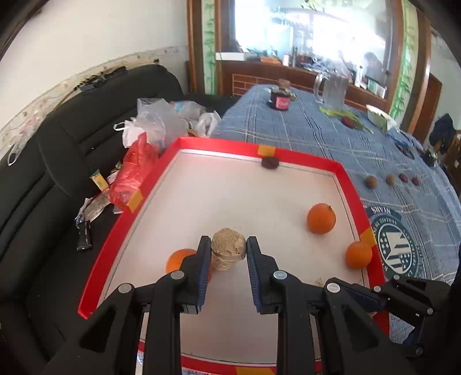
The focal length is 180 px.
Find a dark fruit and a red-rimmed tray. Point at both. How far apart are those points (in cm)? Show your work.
Dark fruit: at (270, 163), depth: about 24.7 cm
Red-rimmed tray: at (219, 144), depth: about 26.0 cm
Gap across the image: about 7.9 cm
Depth gap = 26.0 - 24.7 = 1.3 cm
Total distance = sqrt(gap across the image^2 + depth gap^2) = sqrt(7.9^2 + 1.3^2) = 8.0 cm
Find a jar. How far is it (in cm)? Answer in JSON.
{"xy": [279, 101], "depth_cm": 43.0}
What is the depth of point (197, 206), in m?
0.20
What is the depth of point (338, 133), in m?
0.37
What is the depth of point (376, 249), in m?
0.13
